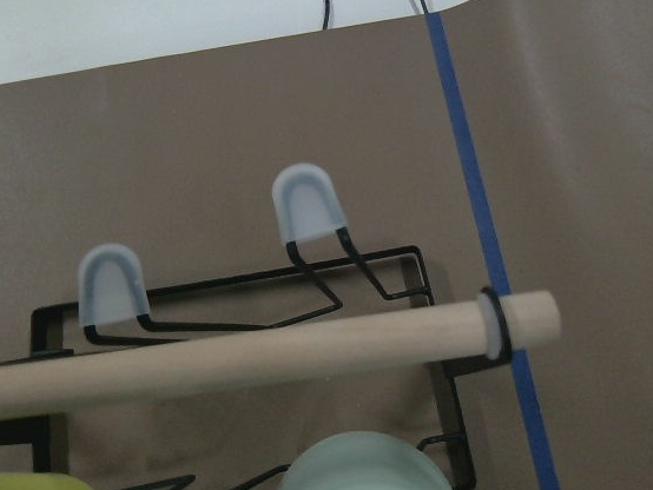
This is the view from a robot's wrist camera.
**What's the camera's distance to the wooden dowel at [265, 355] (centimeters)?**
14.2 cm.

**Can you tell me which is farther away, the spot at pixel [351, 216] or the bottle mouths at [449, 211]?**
I can't find the bottle mouths in this picture.

